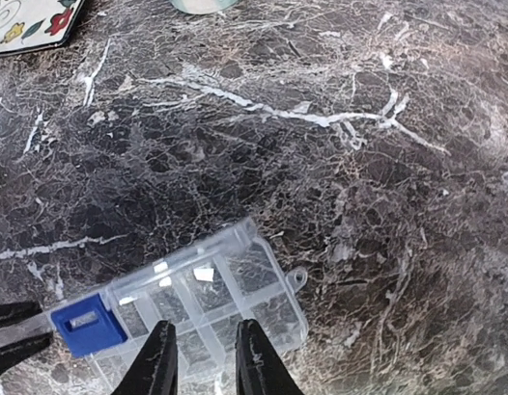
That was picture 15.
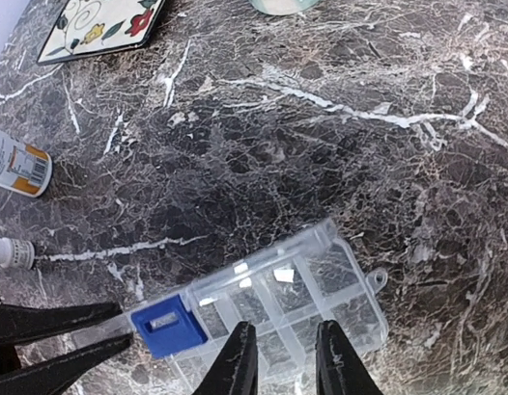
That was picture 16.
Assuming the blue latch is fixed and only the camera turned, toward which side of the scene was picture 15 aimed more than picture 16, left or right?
right
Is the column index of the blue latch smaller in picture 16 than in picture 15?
no
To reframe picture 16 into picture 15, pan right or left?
right
